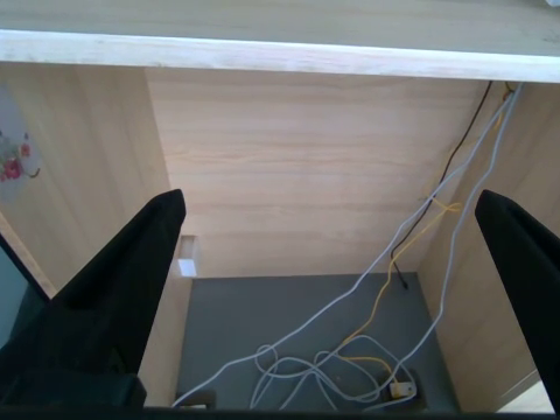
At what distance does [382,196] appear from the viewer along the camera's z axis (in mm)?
994

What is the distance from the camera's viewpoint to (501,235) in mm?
114

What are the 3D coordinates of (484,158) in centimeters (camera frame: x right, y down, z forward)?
(46.0, -11.6, 85.1)

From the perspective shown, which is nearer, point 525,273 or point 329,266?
point 525,273

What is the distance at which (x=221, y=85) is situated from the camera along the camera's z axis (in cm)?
76.1

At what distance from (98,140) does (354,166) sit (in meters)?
0.57

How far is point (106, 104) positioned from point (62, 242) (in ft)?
0.75

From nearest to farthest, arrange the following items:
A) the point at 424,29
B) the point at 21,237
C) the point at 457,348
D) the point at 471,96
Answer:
1. the point at 424,29
2. the point at 21,237
3. the point at 471,96
4. the point at 457,348

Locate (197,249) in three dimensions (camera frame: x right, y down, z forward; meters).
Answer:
(-0.216, 0.106, 1.048)

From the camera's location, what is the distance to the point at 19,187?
13.80 inches

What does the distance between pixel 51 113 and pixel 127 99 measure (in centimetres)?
24.8

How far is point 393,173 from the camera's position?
0.94 metres

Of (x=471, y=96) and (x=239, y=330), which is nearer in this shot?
(x=471, y=96)

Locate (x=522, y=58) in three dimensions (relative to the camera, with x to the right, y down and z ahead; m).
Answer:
(0.143, -0.089, 0.224)

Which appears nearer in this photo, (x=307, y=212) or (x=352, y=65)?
(x=352, y=65)

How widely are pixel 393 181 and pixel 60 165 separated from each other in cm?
74.2

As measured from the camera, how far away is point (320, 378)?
1020 millimetres

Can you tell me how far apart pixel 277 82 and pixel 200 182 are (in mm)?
304

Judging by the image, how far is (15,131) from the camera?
34.9 cm

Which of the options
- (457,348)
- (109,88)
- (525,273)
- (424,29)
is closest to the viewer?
(525,273)

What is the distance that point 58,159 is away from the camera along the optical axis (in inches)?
16.60

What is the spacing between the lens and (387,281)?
119.7 cm

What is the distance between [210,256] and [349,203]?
41.7cm
